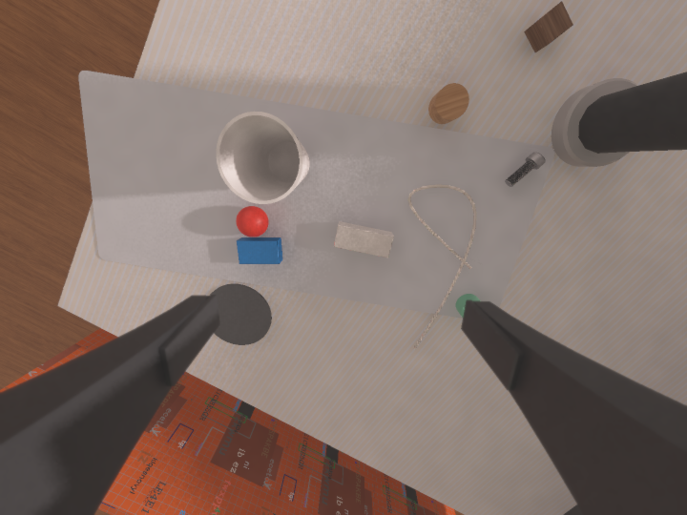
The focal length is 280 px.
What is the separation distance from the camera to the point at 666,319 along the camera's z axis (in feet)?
1.315

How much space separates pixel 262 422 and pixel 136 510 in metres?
0.258

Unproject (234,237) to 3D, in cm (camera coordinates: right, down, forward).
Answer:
(-15.1, -2.7, 39.1)

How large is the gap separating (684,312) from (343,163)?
520 millimetres

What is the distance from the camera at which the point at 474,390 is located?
45.2cm

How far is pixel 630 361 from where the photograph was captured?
16.68 inches

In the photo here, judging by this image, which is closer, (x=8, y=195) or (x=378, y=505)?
(x=378, y=505)

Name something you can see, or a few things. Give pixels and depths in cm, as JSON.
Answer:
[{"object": "bolt", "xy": [526, 168], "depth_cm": 33.4}, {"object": "ball", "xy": [252, 221], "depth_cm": 34.3}, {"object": "coaster", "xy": [241, 315], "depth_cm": 42.5}, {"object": "block", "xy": [364, 239], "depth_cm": 35.7}, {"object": "cup", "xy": [260, 157], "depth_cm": 33.3}, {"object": "cylinder", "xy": [448, 103], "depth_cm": 30.5}]

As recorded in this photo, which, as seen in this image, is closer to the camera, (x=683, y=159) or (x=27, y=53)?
(x=683, y=159)

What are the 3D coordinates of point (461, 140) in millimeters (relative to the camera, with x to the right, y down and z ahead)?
(142, -141, 341)

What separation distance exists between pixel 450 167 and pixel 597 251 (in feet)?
0.760

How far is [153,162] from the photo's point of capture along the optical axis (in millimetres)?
365

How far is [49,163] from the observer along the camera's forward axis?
128.0 centimetres

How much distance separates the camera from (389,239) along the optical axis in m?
0.355

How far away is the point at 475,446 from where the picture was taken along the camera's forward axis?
48.6 cm

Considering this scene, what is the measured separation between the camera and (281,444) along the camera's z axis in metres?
0.626

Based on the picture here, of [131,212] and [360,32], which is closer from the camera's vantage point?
[360,32]

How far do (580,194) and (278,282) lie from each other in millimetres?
414
